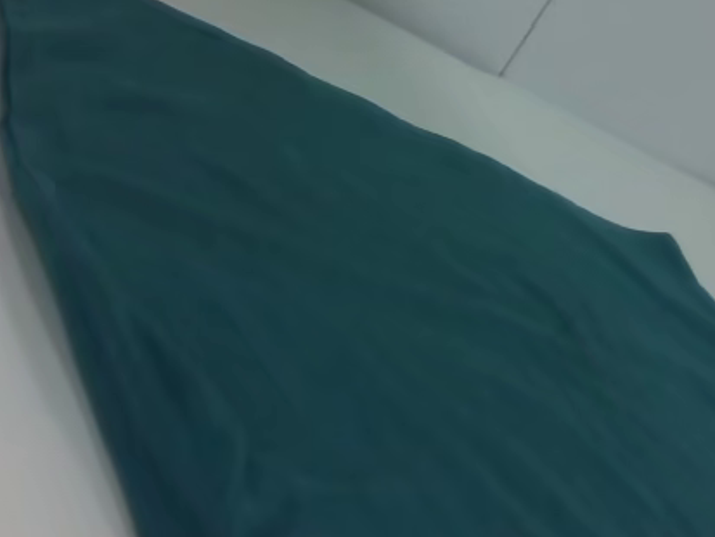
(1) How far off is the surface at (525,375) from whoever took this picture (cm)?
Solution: It's roughly 47.5 centimeters from the lens.
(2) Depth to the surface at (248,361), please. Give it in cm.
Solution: 35.2 centimeters from the camera.
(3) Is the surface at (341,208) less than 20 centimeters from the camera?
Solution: no
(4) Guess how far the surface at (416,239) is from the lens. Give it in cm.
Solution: Roughly 54.0 centimeters.
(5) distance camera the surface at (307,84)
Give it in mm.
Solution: 655 millimeters or so.
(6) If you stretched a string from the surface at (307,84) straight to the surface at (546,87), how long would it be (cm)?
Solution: 49.0 centimeters or so.
